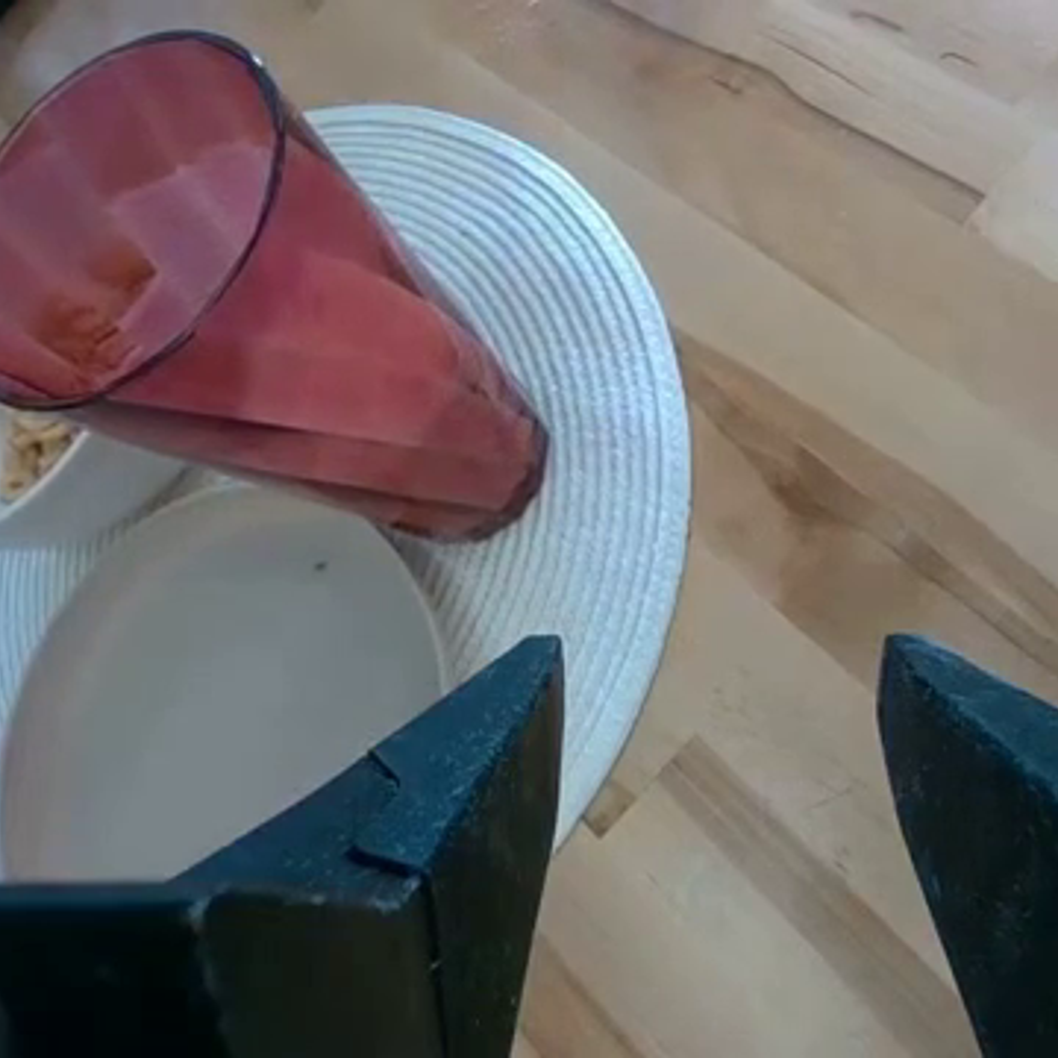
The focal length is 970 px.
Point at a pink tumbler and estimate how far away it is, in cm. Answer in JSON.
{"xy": [119, 274], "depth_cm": 24.2}
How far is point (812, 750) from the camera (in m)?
0.279
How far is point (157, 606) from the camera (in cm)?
36.9
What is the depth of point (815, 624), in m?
0.290
